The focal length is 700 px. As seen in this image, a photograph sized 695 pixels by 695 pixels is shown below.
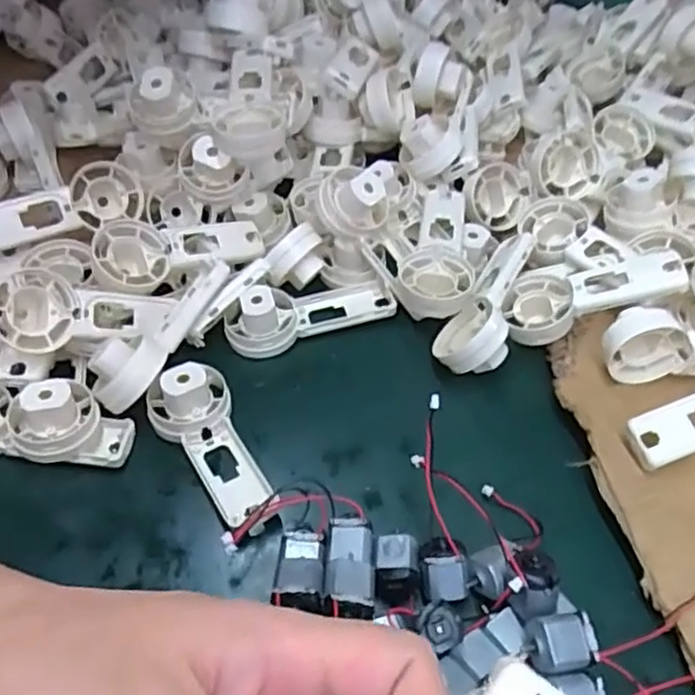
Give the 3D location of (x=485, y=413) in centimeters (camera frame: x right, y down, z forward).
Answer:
(6.8, 3.3, 34.9)

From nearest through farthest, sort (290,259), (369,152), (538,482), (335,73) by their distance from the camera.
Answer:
(538,482) → (290,259) → (335,73) → (369,152)

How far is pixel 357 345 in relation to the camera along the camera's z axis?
38.4cm

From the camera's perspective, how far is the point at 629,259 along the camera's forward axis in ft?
1.223

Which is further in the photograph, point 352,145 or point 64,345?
point 352,145

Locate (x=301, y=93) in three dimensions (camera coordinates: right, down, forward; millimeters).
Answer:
(-28, -154, 427)

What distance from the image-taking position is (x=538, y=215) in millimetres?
416

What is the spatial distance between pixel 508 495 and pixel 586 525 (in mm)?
36

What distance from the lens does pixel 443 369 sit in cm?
36.9

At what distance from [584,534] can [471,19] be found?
0.407 m

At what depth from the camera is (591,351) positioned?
370 mm

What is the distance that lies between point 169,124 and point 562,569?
0.309 metres

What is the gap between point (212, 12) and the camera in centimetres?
44.1

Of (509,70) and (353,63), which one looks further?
(509,70)

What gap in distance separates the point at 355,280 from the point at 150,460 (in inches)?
5.94

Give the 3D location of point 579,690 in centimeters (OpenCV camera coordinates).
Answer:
(8.2, 12.1, 24.9)

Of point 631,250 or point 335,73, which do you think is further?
point 335,73

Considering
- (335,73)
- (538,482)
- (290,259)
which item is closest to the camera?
(538,482)

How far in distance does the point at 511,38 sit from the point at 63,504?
42.9 cm

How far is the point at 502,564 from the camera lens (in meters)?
0.286

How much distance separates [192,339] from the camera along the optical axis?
0.364 m

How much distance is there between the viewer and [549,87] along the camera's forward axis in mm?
490

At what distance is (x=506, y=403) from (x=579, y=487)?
54 millimetres
